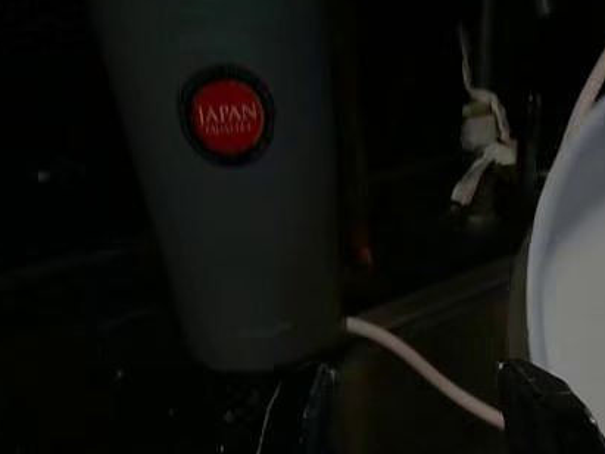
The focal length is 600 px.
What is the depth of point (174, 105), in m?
0.296
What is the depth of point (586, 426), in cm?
8.3
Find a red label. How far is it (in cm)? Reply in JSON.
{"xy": [228, 121], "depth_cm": 30.1}
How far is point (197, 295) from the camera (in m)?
0.357
